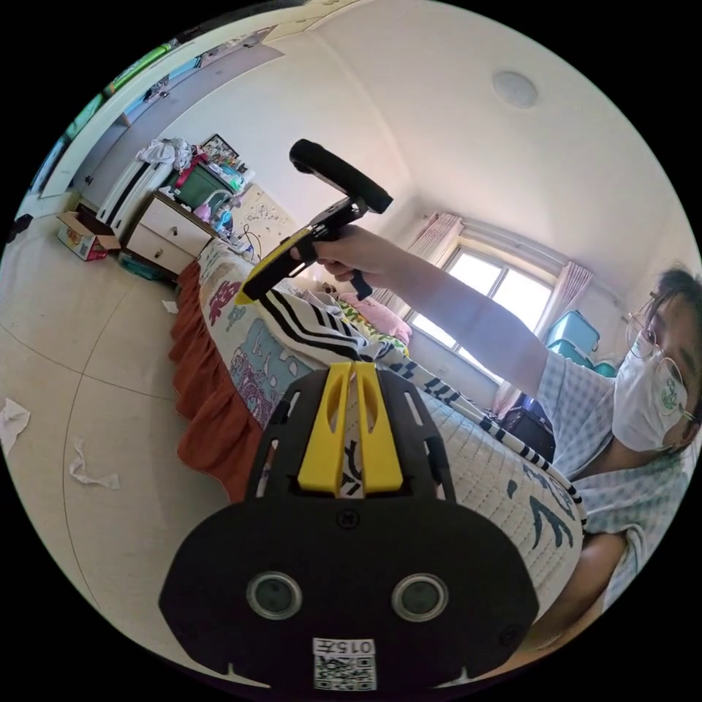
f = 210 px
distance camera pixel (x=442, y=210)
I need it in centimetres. 254.9cm.
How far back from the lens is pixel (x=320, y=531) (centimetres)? 4.2cm.
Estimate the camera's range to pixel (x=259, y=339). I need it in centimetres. 30.0cm.
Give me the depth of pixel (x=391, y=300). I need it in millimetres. 2535mm.
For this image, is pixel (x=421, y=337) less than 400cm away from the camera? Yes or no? Yes.
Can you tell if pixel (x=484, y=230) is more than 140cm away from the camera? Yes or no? Yes.
